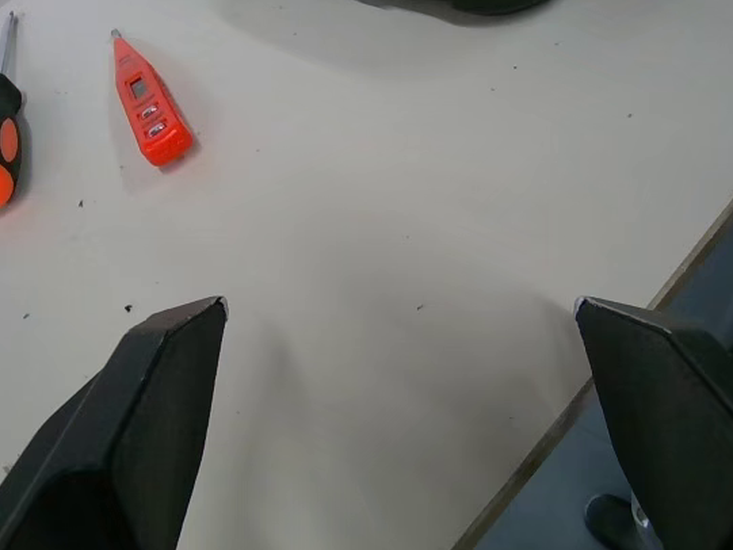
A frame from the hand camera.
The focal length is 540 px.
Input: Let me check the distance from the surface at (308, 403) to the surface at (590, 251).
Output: about 7.2 cm
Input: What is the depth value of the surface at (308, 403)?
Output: about 11.9 cm
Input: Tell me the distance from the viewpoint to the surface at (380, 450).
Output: about 11.0 cm
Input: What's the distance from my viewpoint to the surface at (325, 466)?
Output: about 11.1 cm
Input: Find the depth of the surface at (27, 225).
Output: about 19.4 cm
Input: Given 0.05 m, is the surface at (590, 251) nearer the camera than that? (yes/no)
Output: no
